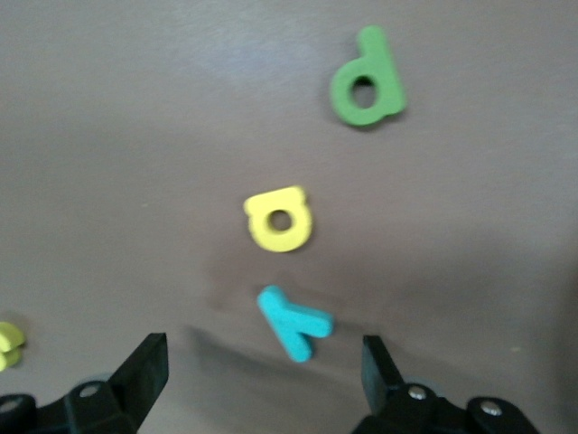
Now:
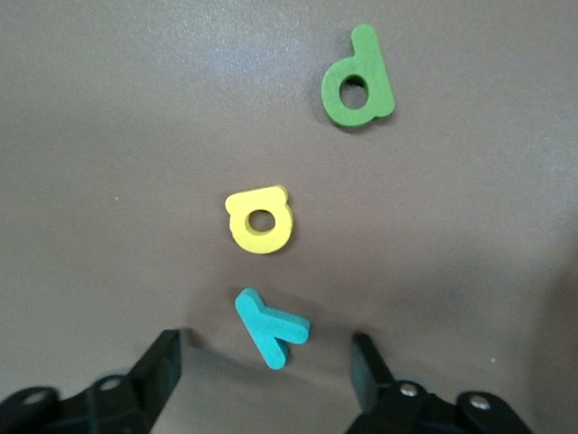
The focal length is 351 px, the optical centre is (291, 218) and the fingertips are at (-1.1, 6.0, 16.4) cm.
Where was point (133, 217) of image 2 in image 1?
[158, 222]
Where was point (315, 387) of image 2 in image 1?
[340, 379]
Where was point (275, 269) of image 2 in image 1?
[297, 266]
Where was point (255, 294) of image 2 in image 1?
[277, 290]
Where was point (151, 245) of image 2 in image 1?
[176, 248]
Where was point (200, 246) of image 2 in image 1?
[223, 247]
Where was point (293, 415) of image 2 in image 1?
[320, 406]
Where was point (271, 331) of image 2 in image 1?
[294, 326]
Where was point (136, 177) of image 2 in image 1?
[161, 185]
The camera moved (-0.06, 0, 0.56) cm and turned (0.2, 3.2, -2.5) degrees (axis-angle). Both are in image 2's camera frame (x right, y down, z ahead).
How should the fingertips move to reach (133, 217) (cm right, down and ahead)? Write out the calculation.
Same point in image 1: (158, 222)
Lens distortion: small
Corrected for the turn = (158, 222) rotated by (-0.2, -3.2, 2.5) degrees = (135, 217)
Disparity in x = 135 − 133 = 2 px, too small to triangulate
Depth ≈ 15.0 cm
Right of the camera = (x − centre x) × depth / focal length = (133 − 291) × 15.0 / 351 = -6.8 cm
Down from the camera = (y − centre y) × depth / focal length = (217 − 218) × 15.0 / 351 = 0.0 cm
Offset = (right, down, depth) − fingertips = (-6.8, 0.0, 15.0) − (-1.1, 6.0, 16.4) = (-5.7, -6.0, -1.4) cm
Between the fingers? no
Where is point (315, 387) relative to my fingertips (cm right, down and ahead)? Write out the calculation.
Same point in image 1: (340, 379)
Lens distortion: small
Corrected for the turn = (340, 379) rotated by (-0.2, -3.2, 2.5) degrees = (313, 381)
Disparity in y = 381 − 387 = -6 px, too small to triangulate
Depth ≈ 15.2 cm
Right of the camera = (x − centre x) × depth / focal length = (315 − 291) × 15.2 / 351 = 1.0 cm
Down from the camera = (y − centre y) × depth / focal length = (387 − 218) × 15.2 / 351 = 7.3 cm
Offset = (right, down, depth) − fingertips = (1.0, 7.3, 15.2) − (-1.1, 6.0, 16.4) = (2.1, 1.3, -1.2) cm
Between the fingers? maybe
